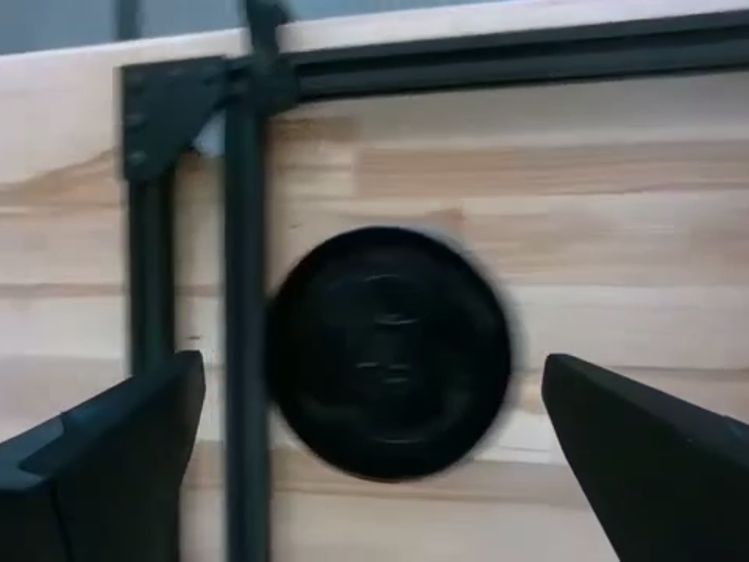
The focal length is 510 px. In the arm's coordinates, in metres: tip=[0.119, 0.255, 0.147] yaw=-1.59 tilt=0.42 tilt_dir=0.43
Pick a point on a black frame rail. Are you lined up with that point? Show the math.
Black frame rail: at (242, 313)
Spot straight below the gripper: (406, 331)
Error right in the picture ≈ -0.081 m
Error up in the picture ≈ 0.009 m
Picture right, in the arm's axes = (cos(yaw), sin(yaw)) = (cos(-1.59), sin(-1.59)) = (-0.019, -1.000)
Picture up, in the arm's axes = (-sin(yaw), cos(yaw)) = (1.000, -0.019)
Move = error right × picture right + error up × picture up = -0.081 × (-0.019, -1.000) + 0.009 × (1.000, -0.019) = (0.011, 0.081) m
Goal = tip + move = (0.119, 0.255) + (0.011, 0.081) = (0.130, 0.336) m
Length of the move = √(0.011² + 0.081²) = 0.082 m
Lined up (within 0.02 m)? 0.082 ≥ 0.02, so no
